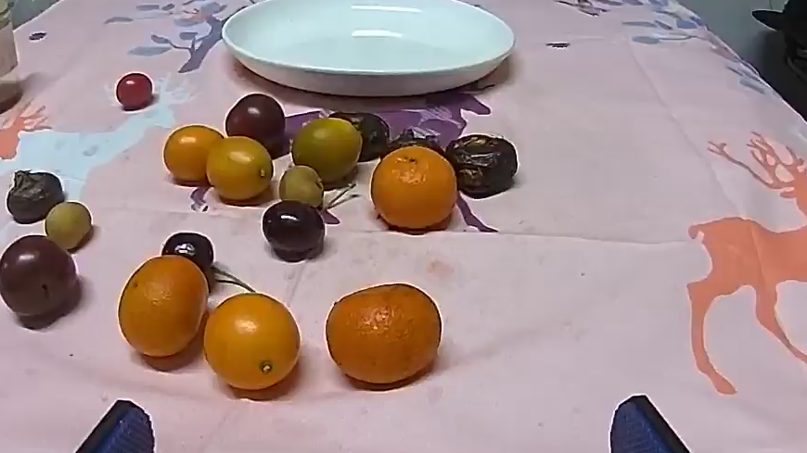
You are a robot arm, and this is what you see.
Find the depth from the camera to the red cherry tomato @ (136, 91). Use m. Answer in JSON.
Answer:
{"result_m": 0.419}
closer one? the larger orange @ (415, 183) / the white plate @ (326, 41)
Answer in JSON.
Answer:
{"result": "larger orange"}
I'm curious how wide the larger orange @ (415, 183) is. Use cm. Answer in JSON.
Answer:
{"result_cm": 4.4}
